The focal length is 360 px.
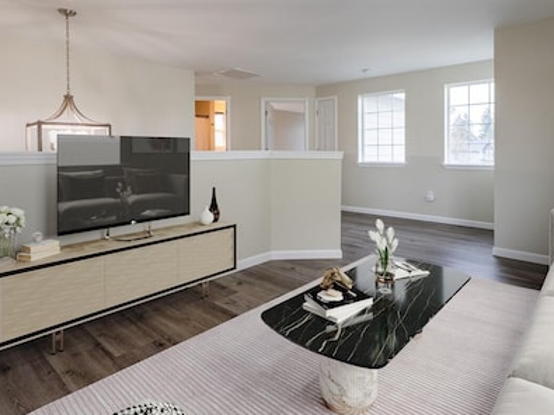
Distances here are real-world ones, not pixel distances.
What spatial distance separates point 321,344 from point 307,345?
57 mm

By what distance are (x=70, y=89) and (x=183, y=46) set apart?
4.99ft

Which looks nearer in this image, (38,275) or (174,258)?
(38,275)

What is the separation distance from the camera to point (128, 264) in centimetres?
277

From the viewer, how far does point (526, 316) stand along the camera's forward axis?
2321mm

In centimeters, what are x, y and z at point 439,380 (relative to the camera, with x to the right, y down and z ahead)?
(86, 90, 182)

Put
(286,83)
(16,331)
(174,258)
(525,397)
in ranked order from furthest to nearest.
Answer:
(286,83) > (174,258) > (16,331) > (525,397)

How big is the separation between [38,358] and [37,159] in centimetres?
123

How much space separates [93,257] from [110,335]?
53 centimetres

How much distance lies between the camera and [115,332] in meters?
2.70

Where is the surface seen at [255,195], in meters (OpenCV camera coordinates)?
(-0.18, -0.14, 3.87)

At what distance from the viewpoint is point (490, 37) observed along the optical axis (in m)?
3.63

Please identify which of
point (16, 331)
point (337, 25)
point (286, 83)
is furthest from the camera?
point (286, 83)

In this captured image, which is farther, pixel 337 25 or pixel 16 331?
pixel 337 25

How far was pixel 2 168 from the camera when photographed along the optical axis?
102 inches

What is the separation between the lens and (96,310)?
2.63m

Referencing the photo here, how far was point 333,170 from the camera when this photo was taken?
3.86m

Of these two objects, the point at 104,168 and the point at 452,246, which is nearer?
the point at 104,168

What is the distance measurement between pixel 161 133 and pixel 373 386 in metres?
5.04

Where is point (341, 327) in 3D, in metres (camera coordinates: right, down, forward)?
(0.30, 0.53, 1.63)

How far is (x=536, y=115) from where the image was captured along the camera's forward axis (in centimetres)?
325

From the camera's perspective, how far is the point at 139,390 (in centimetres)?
204

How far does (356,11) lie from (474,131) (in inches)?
119
